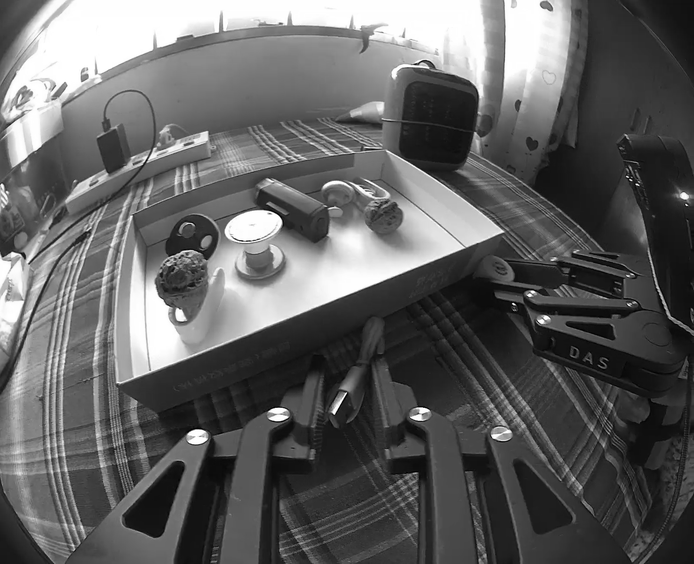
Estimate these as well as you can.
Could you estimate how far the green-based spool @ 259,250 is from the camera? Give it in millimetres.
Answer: The depth is 151 mm.
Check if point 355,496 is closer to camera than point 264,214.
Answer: yes
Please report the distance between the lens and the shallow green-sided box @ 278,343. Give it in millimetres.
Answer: Estimated at 110 mm.
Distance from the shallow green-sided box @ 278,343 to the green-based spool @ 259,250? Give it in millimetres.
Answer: ~66 mm
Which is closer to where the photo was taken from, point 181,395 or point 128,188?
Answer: That's point 181,395.
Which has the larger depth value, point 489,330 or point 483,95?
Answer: Point 483,95 is further.
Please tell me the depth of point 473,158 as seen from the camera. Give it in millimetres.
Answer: Maybe 382 mm.
